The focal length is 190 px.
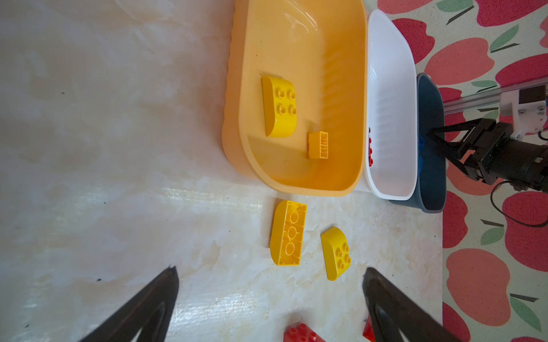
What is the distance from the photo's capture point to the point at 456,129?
1.135 ft

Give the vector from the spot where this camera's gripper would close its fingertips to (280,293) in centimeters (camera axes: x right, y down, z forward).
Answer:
(1.3, 8.9, 13.3)

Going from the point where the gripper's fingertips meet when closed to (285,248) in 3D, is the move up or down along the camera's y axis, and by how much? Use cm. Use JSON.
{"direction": "down", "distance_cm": 3.1}

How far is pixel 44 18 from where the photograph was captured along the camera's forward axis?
12.6 centimetres

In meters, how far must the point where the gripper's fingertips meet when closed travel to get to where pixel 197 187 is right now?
0.11

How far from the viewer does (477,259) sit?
578 mm

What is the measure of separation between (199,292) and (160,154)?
0.12 metres

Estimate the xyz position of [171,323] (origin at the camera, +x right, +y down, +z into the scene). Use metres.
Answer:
(-0.082, 0.122, 0.160)

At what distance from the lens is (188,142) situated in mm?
174

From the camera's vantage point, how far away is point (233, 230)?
0.20m

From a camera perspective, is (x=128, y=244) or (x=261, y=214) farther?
(x=261, y=214)

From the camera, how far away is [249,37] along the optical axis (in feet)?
0.45

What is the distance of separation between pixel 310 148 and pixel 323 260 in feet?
0.50

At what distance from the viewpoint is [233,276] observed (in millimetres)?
194

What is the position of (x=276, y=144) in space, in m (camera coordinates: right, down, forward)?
(0.008, -0.025, 0.229)

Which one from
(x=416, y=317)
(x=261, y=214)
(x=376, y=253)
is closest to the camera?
(x=416, y=317)

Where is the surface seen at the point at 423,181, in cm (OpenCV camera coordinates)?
(35.1, 3.2, 43.9)

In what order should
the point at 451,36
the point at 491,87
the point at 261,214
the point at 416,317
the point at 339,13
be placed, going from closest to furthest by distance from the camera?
1. the point at 416,317
2. the point at 261,214
3. the point at 339,13
4. the point at 451,36
5. the point at 491,87

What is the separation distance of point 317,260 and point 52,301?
25.3 cm

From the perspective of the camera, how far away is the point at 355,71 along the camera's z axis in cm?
24.2

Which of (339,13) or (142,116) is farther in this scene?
(339,13)

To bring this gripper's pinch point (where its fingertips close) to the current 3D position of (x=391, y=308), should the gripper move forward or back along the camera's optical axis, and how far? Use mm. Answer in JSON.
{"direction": "back", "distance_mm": 21}

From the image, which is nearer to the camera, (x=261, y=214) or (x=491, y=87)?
(x=261, y=214)

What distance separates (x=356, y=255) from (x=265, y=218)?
20.1cm

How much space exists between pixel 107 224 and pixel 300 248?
178 mm

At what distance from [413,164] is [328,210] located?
0.557ft

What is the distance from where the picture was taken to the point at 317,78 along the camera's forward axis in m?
0.27
